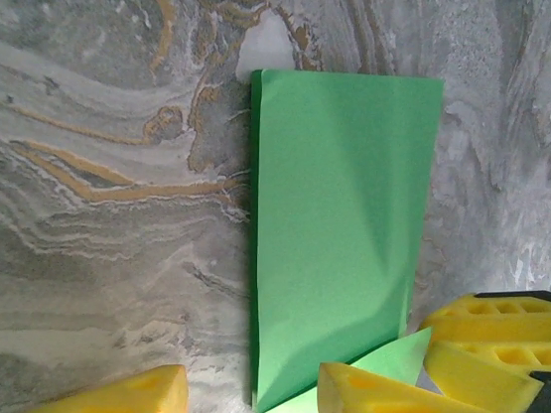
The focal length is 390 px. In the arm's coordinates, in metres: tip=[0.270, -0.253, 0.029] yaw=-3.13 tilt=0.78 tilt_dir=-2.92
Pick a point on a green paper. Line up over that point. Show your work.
Green paper: pixel (397, 361)
Going straight down, the gripper lands at: (207, 356)
Offset right in the picture ≈ 0.096 m
Offset up in the picture ≈ -0.044 m
Picture right, in the arm's axes = (cos(yaw), sin(yaw)) = (cos(-3.13), sin(-3.13)) = (-1.000, -0.012)
Picture up, in the arm's axes = (-sin(yaw), cos(yaw)) = (0.012, -1.000)
Move = offset right × picture right + offset up × picture up = 0.096 × (-1.000, -0.012) + (-0.044) × (0.012, -1.000) = (-0.097, 0.043) m
New position = tip + move = (0.270, -0.253) + (-0.097, 0.043) = (0.173, -0.210) m
Length of the move = √((-0.097)² + 0.043²) = 0.106 m
Lined up before the move (within 0.02 m)? 0.106 ≥ 0.02, so no
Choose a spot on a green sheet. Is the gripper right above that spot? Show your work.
Green sheet: pixel (343, 143)
Going straight down, the gripper lands at: (207, 356)
Offset right in the picture ≈ 0.049 m
Offset up in the picture ≈ 0.053 m
Picture right, in the arm's axes = (cos(yaw), sin(yaw)) = (cos(-3.13), sin(-3.13)) = (-1.000, -0.012)
Picture up, in the arm's axes = (-sin(yaw), cos(yaw)) = (0.012, -1.000)
Move = offset right × picture right + offset up × picture up = 0.049 × (-1.000, -0.012) + 0.053 × (0.012, -1.000) = (-0.048, -0.054) m
New position = tip + move = (0.270, -0.253) + (-0.048, -0.054) = (0.222, -0.307) m
Length of the move = √((-0.048)² + (-0.054)²) = 0.072 m
Lined up (within 0.02 m)? 0.072 ≥ 0.02, so no
